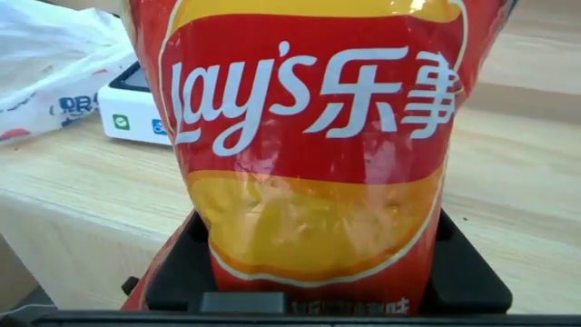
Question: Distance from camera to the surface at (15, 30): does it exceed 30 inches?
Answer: No

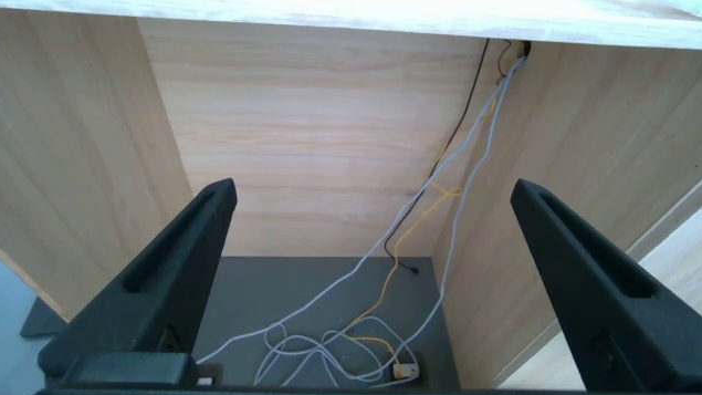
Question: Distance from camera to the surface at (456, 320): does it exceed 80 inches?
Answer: No

